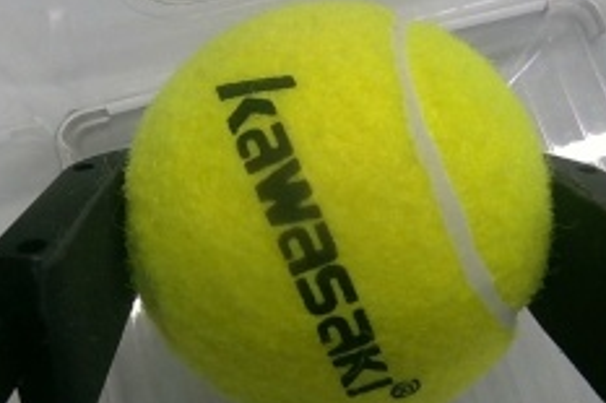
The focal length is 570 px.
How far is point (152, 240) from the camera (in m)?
0.087
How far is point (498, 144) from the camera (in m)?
0.081
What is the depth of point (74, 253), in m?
0.079
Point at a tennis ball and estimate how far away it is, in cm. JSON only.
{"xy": [339, 201], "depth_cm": 7.5}
